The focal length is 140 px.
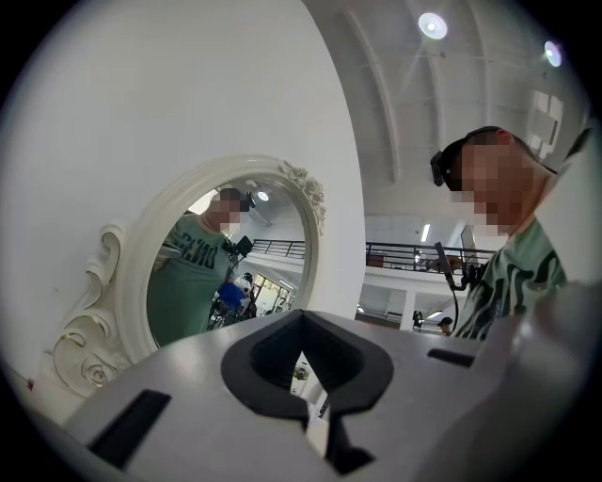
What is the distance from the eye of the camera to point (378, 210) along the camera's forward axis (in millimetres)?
5207

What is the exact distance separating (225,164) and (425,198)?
19.852ft

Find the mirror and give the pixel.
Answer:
(226,274)

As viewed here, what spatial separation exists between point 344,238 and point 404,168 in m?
4.791

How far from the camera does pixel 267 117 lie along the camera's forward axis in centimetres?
33.8

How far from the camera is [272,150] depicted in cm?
36.8

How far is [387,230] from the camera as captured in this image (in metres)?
5.374

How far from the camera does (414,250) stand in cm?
340.4

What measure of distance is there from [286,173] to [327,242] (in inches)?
16.21

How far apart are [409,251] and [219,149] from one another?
181.17 inches

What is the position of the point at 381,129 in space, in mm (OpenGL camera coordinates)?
(2371, 3308, -3269)

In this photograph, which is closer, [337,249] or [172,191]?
[172,191]

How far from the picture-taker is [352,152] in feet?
3.665

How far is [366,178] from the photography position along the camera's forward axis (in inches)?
178.17

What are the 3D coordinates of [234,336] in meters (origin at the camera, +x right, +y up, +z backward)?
(-0.038, -0.055, -0.068)

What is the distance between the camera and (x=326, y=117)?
67.6 cm

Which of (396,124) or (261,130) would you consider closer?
(261,130)

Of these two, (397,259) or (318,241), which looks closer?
(318,241)
